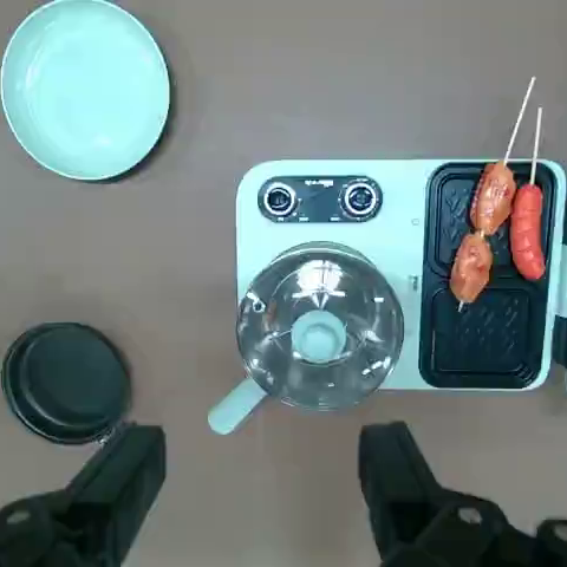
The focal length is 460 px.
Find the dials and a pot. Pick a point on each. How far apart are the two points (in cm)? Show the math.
Dials: at (320, 199), depth: about 49.6 cm
Pot: at (320, 356), depth: about 39.8 cm
Gap across the image: about 15.6 cm
Depth gap = 49.6 - 39.8 = 9.8 cm
Distance = sqrt(gap across the image^2 + depth gap^2) = sqrt(15.6^2 + 9.8^2) = 18.4 cm
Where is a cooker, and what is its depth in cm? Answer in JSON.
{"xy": [397, 253], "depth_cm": 50.2}
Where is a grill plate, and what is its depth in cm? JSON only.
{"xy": [486, 337], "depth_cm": 51.6}
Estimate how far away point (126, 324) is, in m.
0.588
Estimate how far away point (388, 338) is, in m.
0.428
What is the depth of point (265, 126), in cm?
54.0
